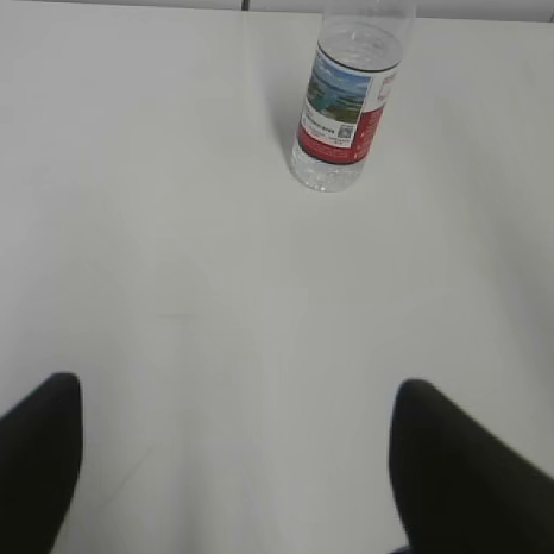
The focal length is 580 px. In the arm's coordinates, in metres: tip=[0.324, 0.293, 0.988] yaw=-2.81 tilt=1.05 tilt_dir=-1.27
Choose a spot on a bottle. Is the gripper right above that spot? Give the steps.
Bottle: pixel (346, 96)
Where the gripper would land: below the picture
Offset right in the picture ≈ 0.082 m
Offset up in the picture ≈ 0.297 m
Picture right, in the arm's axes = (cos(yaw), sin(yaw)) = (cos(-2.81), sin(-2.81)) = (-0.946, -0.326)
Picture up, in the arm's axes = (-sin(yaw), cos(yaw)) = (0.326, -0.946)
Move = offset right × picture right + offset up × picture up = 0.082 × (-0.946, -0.326) + 0.297 × (0.326, -0.946) = (0.019, -0.308) m
New position = tip + move = (0.324, 0.293) + (0.019, -0.308) = (0.343, -0.015) m
Distance to move = √(0.019² + (-0.308)²) = 0.309 m
Lined up (within 0.02 m)? 0.309 ≥ 0.02, so no
